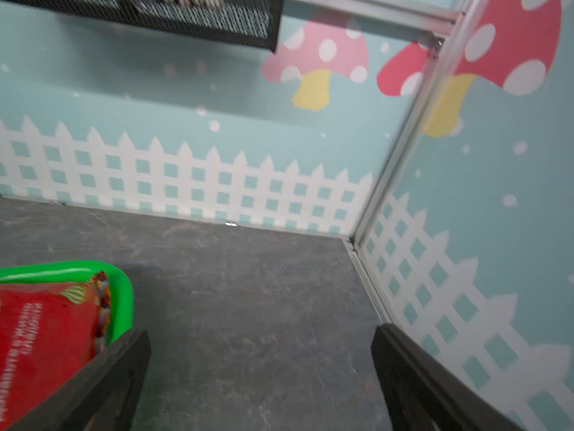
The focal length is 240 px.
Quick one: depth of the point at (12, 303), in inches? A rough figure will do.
7 inches.
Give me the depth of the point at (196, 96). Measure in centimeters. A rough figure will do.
45 centimeters.
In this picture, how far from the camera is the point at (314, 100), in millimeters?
493 millimeters.
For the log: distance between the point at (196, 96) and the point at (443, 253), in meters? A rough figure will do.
0.52 meters.
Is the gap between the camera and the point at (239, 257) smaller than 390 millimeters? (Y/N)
N.
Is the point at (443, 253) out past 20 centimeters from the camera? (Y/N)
Y.
